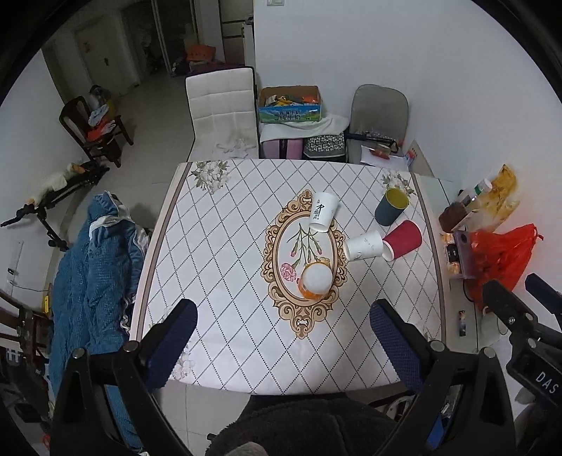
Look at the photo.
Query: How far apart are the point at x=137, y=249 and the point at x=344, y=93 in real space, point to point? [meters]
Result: ~1.440 m
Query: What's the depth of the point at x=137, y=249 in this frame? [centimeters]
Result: Around 87.9 cm.
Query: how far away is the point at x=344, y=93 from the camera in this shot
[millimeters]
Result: 1052 mm or so.
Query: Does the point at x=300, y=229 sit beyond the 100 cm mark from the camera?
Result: no
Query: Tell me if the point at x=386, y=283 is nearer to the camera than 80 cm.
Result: yes
